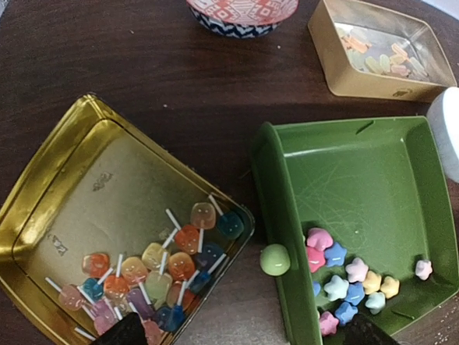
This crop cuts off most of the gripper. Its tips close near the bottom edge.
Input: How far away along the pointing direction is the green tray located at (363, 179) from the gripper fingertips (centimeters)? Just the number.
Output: 17.3
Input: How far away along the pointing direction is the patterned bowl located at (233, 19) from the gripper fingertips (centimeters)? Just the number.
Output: 18.0
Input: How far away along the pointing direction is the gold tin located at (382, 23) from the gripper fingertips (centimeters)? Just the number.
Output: 28.8
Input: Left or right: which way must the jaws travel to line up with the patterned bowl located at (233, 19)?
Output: left
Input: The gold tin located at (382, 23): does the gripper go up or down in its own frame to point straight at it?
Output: up
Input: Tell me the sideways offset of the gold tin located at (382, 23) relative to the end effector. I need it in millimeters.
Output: right 189
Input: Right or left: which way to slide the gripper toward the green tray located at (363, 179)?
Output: right
